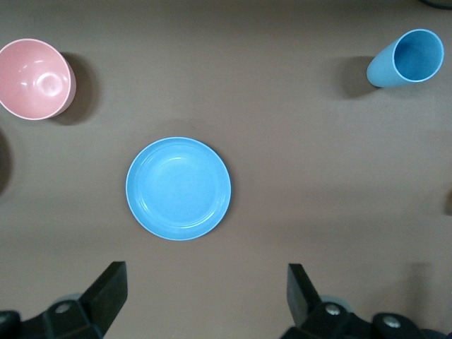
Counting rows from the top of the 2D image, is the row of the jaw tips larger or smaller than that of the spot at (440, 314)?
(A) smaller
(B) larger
(A)
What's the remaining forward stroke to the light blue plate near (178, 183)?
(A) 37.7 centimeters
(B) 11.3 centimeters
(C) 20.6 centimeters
(A)
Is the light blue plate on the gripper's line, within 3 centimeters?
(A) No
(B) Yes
(A)
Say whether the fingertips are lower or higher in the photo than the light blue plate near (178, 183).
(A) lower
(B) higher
(A)
